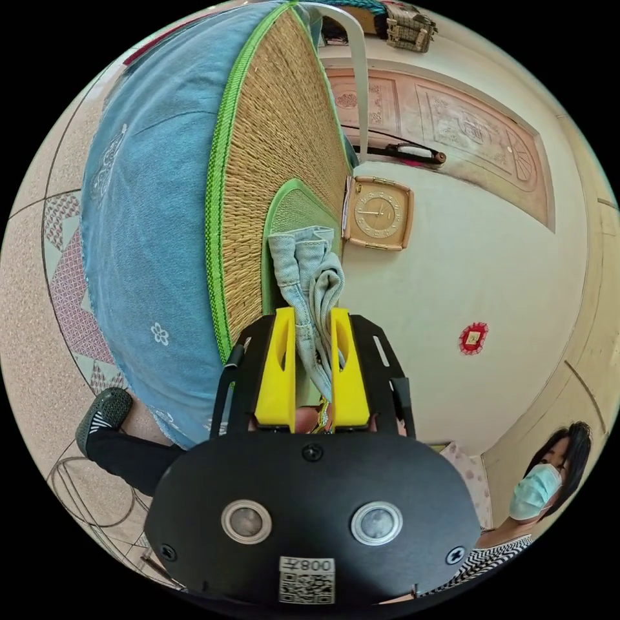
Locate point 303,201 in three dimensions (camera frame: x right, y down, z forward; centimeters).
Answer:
(-1.6, -23.6, 33.1)

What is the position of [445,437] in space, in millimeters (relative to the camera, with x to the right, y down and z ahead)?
(1686, 1537, 1600)

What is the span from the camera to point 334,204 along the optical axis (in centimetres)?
69.9

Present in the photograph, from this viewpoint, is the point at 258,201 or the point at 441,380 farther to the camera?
the point at 441,380

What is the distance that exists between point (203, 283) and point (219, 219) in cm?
6.1

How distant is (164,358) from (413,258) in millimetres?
1378

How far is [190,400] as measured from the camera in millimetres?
207

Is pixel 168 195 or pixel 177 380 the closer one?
pixel 168 195

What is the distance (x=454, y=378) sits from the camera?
133.7cm

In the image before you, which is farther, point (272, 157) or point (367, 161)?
point (367, 161)

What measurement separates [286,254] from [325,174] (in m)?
0.44

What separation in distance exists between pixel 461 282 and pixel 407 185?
80.1 centimetres

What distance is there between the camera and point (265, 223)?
0.21 metres

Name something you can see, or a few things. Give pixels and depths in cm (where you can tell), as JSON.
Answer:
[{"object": "woven mat", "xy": [283, 162], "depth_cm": 21.0}, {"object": "light blue jeans", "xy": [315, 277]}]

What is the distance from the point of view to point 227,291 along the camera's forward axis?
170 mm

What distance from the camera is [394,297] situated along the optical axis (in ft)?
4.12

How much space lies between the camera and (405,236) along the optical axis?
40.68 inches

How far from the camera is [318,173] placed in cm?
38.8
